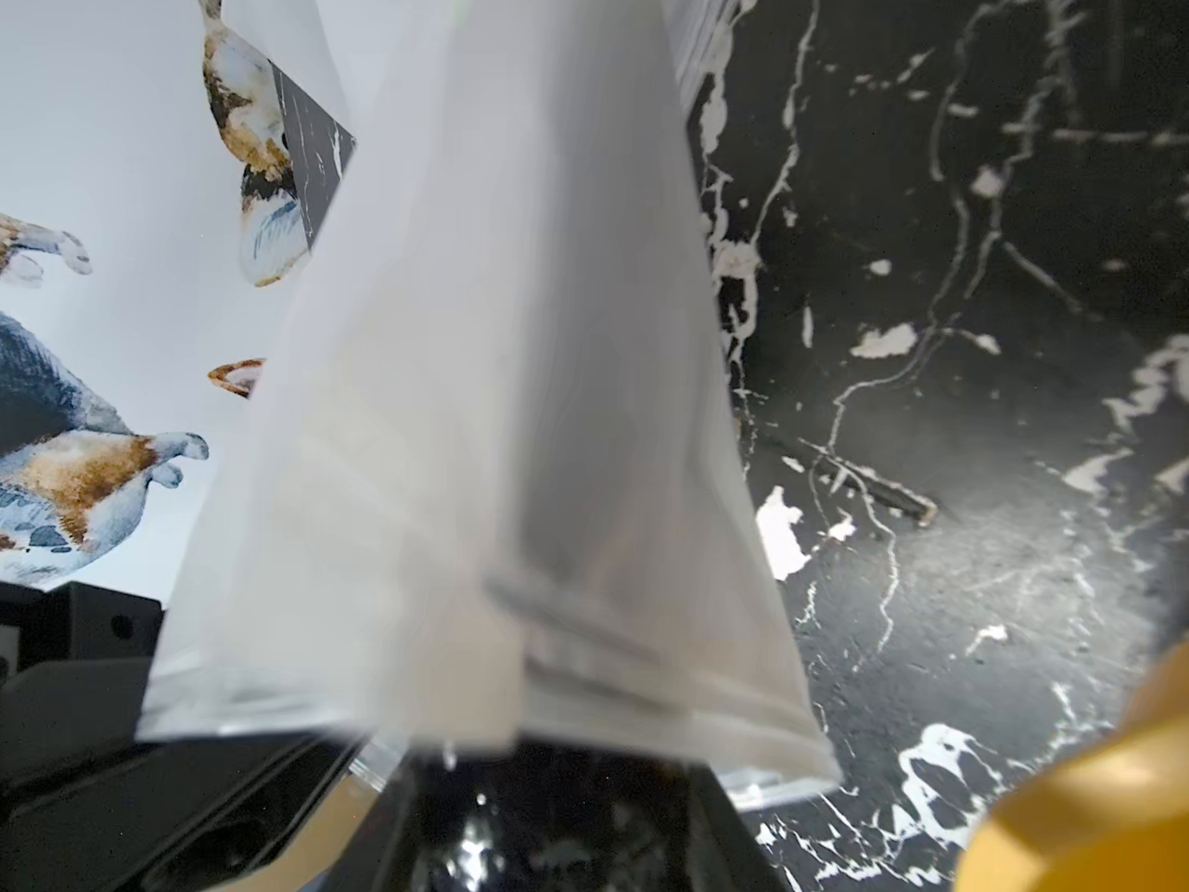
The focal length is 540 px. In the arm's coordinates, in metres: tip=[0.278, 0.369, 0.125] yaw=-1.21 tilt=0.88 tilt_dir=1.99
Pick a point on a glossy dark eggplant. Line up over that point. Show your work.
Glossy dark eggplant: pixel (538, 848)
Spot straight below the gripper: (857, 526)
Offset right in the image ≈ 0.012 m, after correcting for the viewing angle (in raw pixels, the point is left of the landing spot)
Offset up in the image ≈ 0.012 m, after correcting for the viewing angle (in raw pixels, the point is below the landing spot)
Image right, in the arm's axes = (cos(yaw), sin(yaw)) = (cos(-1.21), sin(-1.21)) = (0.353, -0.936)
Image up, in the arm's axes = (-sin(yaw), cos(yaw)) = (0.936, 0.353)
Move = offset right * image right + offset up * image up = 0.012 * (0.353, -0.936) + 0.012 * (0.936, 0.353) = (0.015, -0.007) m
Target = tip + move = (0.278, 0.369) + (0.015, -0.007) = (0.293, 0.362) m
Distance to move = sqrt(0.015^2 + (-0.007)^2) = 0.017 m
Lined up before the move (within 0.02 m)? 0.017 < 0.02, so yes
